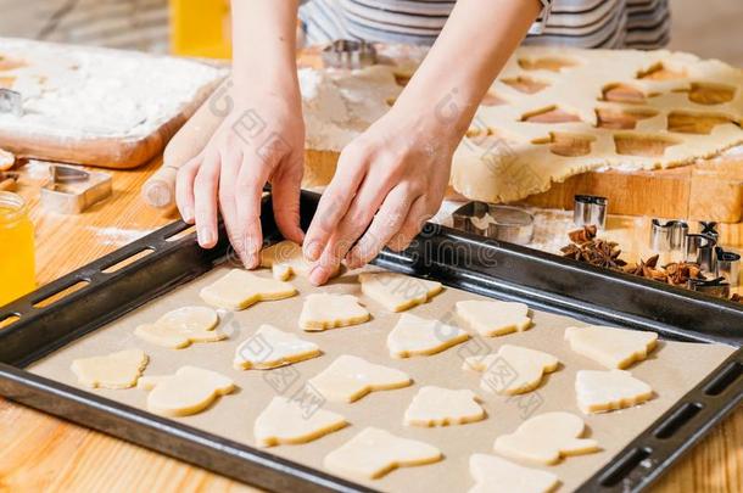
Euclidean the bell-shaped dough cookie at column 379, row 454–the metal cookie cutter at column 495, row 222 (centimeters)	33.8
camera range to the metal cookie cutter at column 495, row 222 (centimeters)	126.1
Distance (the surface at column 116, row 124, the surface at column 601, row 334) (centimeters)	49.4
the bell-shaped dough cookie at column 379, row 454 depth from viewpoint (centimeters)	96.4
